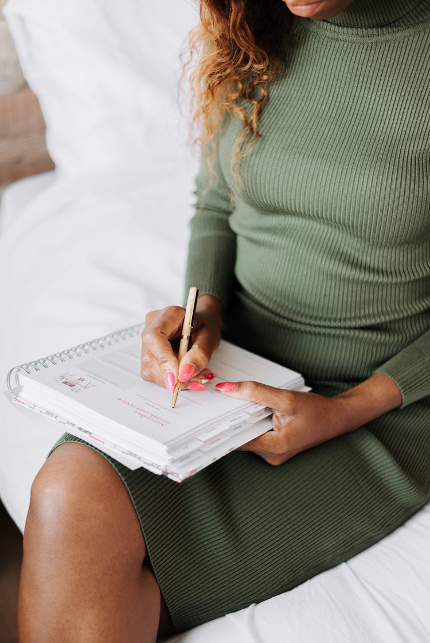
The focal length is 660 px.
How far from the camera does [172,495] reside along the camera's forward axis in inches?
28.6

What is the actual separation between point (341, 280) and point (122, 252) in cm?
52

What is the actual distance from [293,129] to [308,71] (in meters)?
0.08

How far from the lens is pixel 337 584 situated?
29.8 inches

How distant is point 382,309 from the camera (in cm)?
90

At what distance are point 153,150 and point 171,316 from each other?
75cm

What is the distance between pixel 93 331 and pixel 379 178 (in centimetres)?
52

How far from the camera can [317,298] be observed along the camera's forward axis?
2.99 ft

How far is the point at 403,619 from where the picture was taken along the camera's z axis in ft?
2.35

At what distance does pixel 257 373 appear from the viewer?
84 centimetres

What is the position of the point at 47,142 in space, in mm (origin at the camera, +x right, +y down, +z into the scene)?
(-374, -399, 1476)

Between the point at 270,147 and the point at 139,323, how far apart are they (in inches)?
14.9

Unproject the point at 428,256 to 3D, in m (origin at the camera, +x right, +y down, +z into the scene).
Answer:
(0.29, -0.09, 0.89)

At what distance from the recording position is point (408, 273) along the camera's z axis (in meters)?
0.88

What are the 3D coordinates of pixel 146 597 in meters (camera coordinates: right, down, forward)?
(-0.07, 0.29, 0.69)

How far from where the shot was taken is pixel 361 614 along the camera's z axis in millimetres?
718

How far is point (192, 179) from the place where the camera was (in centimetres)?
143

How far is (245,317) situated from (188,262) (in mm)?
128

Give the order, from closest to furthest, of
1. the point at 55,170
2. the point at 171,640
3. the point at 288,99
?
1. the point at 171,640
2. the point at 288,99
3. the point at 55,170

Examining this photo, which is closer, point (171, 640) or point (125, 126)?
point (171, 640)

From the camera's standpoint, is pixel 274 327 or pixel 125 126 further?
pixel 125 126

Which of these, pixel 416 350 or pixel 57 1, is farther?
pixel 57 1

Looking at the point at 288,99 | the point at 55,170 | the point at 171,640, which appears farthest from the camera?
the point at 55,170
